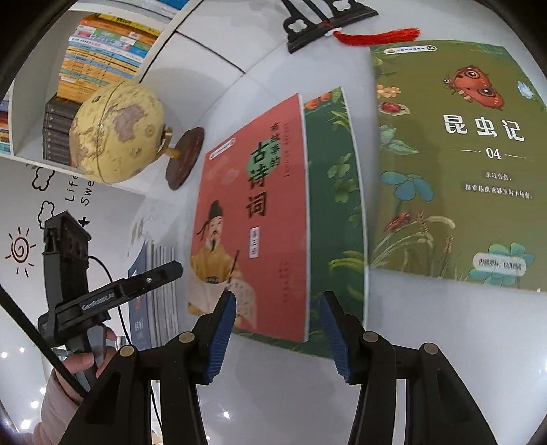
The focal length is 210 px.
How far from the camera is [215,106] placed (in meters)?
0.35

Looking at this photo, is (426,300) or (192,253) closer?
(426,300)

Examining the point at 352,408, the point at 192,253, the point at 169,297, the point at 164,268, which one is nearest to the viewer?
the point at 352,408

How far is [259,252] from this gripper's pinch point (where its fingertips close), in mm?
56

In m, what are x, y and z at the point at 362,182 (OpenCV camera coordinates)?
(0.061, -0.042, 0.134)

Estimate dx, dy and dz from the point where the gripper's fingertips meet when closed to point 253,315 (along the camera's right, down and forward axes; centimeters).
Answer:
(-2.0, 2.4, 3.9)

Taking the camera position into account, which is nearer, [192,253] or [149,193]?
[192,253]

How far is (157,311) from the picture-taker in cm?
26.3

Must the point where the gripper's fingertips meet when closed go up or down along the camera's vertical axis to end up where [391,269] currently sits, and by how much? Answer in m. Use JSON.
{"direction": "up", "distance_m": 0.021}

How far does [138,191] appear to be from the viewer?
0.57 m

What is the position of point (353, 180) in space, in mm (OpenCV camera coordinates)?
(53, -42, 133)

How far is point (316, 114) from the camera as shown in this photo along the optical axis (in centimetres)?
16.5

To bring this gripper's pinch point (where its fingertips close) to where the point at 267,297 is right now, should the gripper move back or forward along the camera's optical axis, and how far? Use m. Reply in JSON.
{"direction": "forward", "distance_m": 0.033}

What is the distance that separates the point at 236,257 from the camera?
0.19 metres

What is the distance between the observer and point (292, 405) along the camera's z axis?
135mm

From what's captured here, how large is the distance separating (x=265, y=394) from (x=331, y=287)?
0.394 ft

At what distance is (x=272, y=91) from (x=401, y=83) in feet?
0.58

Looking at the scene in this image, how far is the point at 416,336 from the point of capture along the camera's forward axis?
9.3 centimetres

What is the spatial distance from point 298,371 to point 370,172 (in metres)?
0.16

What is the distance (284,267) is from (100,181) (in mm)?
341

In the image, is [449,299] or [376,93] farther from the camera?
[376,93]

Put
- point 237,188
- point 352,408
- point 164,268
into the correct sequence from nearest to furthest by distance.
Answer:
1. point 352,408
2. point 164,268
3. point 237,188

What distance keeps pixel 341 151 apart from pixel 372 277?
9.3 cm

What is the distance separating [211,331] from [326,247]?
0.299 ft

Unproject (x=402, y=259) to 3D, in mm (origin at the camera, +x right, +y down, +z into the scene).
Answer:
(73, 9, 105)

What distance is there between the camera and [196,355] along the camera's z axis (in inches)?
2.73

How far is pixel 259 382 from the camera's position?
0.16 meters
